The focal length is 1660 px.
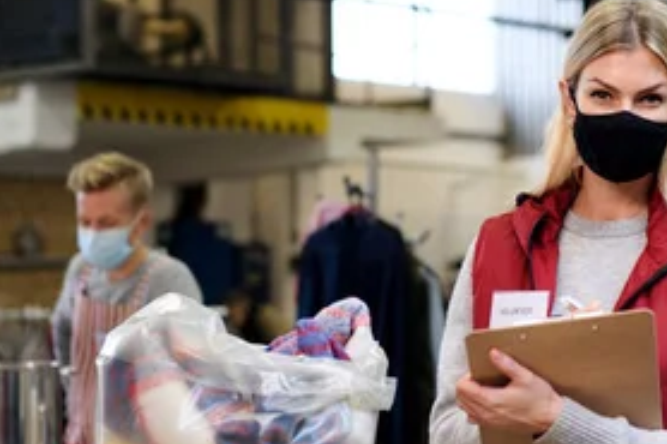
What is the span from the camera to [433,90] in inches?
594

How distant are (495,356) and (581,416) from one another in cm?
12

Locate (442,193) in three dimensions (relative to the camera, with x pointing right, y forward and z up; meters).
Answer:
(0.95, 14.45, 0.25)

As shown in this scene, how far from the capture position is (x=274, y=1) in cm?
1160

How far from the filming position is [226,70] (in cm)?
1071

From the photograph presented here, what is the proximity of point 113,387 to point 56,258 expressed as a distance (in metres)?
9.49

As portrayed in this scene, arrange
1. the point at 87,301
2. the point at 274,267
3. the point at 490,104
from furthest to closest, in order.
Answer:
the point at 490,104
the point at 274,267
the point at 87,301

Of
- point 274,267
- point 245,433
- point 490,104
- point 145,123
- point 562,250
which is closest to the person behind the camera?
point 245,433

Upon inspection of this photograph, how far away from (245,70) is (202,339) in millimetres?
9273

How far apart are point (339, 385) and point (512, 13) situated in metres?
13.8

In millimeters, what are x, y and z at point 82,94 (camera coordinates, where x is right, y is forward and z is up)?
(-1468, 9912, 747)

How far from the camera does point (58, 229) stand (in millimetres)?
11292

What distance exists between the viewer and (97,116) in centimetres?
998

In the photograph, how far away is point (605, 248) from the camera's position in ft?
7.07

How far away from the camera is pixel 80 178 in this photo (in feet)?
14.6

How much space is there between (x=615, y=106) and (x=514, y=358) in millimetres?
410

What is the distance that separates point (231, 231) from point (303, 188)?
996 mm

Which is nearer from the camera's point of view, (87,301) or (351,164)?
(87,301)

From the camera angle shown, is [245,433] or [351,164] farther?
[351,164]

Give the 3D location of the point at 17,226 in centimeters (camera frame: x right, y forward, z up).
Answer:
(-209, 1121, -3)

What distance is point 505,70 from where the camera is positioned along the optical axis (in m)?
16.0

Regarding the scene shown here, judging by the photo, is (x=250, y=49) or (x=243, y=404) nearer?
(x=243, y=404)

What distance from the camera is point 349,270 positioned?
6.20 metres
